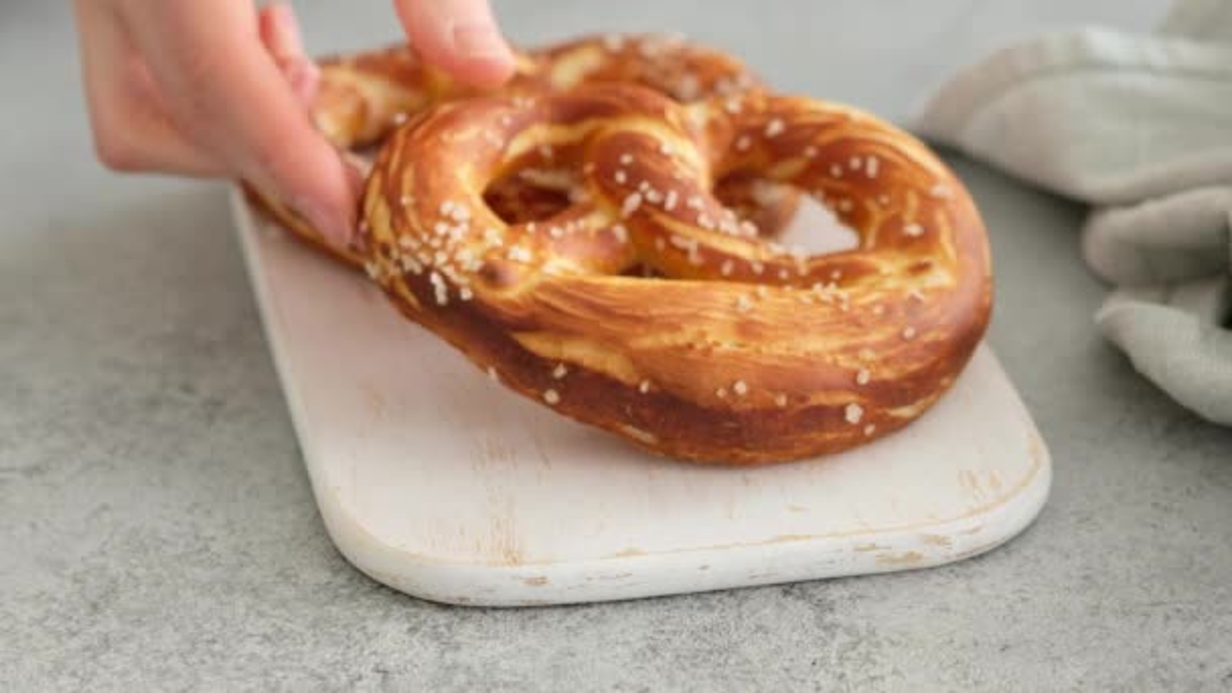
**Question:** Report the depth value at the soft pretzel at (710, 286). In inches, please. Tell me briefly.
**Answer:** The soft pretzel at (710, 286) sits about 21.0 inches away.

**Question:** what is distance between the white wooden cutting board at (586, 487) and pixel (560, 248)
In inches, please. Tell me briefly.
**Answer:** ~2.1 inches

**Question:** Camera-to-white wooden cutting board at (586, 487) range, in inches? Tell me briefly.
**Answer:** About 21.0 inches.

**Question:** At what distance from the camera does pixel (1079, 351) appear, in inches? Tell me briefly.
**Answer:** I'd estimate 23.6 inches.

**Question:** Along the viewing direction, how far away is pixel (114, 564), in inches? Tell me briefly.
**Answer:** About 20.7 inches from the camera.

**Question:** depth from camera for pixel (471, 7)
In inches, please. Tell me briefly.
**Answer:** Looks like 21.9 inches.

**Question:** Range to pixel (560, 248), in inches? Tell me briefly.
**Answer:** Somewhere near 21.4 inches.

